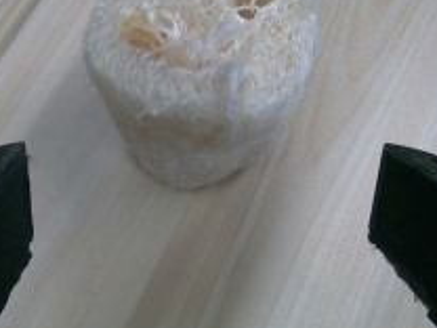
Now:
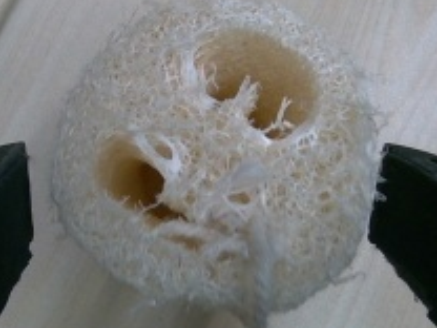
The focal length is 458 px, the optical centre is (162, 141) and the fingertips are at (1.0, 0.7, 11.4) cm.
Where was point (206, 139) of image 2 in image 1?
[198, 13]
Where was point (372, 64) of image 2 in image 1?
[343, 34]
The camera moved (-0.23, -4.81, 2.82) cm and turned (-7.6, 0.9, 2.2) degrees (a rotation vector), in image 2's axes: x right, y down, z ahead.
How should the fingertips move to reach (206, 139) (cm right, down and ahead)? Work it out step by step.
In image 1: (198, 13)
Lens distortion: small
Without the rotation = (198, 13) rotated by (7.6, -0.9, -2.2) degrees = (186, -56)
Disparity in y = -56 - 139 = -195 px
Pixels from centre = -56 - 141 = -197 px
Depth = (focal length × move down - pixels from centre × move ahead) / disparity = (458 × (-4.81) - (-197) × 2.82) / (-195) = (-2202.98 - (-555.54)) / (-195) = -1647.44 / (-195) = 8.4 cm
Right of the camera = (x - centre x) × depth / focal length = (206 - 162) × 8.4 / 458 = 0.8 cm
Down from the camera = (y - centre y) × depth / focal length = (139 - 141) × 8.4 / 458 = 0.0 cm
From the fingertips = (right, down, depth) - fingertips = (0.8, 0.0, 8.4) - (1.0, 0.7, 11.4) = (-0.2, -0.7, -3.0) cm
Would the fingertips close on that exact spot? maybe
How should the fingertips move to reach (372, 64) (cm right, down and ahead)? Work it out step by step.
In image 1: (343, 34)
Lens distortion: small
Without the rotation = (343, 34) rotated by (7.6, -0.9, -2.2) degrees = (337, -39)
Disparity in y = -39 - 64 = -103 px
Pixels from centre = -39 - 141 = -180 px
Depth = (focal length × move down - pixels from centre × move ahead) / disparity = (458 × (-4.81) - (-180) × 2.82) / (-103) = (-2202.98 - (-507.6)) / (-103) = -1695.38 / (-103) = 16.5 cm
Right of the camera = (x - centre x) × depth / focal length = (372 - 162) × 16.5 / 458 = 7.6 cm
Down from the camera = (y - centre y) × depth / focal length = (64 - 141) × 16.5 / 458 = -2.8 cm
From the fingertips = (right, down, depth) - fingertips = (7.6, -2.8, 16.5) - (1.0, 0.7, 11.4) = (6.6, -3.5, 5.1) cm
Would the fingertips close on that exact spot? no
